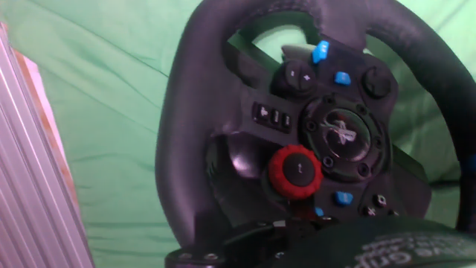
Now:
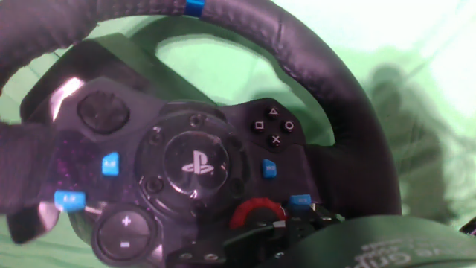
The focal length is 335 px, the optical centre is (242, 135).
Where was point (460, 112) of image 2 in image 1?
out of view
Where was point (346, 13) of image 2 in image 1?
out of view
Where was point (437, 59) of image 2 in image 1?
out of view
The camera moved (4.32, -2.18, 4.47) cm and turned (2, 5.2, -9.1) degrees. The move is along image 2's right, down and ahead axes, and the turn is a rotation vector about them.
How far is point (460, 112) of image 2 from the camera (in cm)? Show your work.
Match in image 1: out of view, so can't triangulate
Depth by eye ≈ 32.9 cm
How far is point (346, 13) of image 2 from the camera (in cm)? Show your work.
Match in image 1: out of view, so can't triangulate
Depth by eye ≈ 31.5 cm
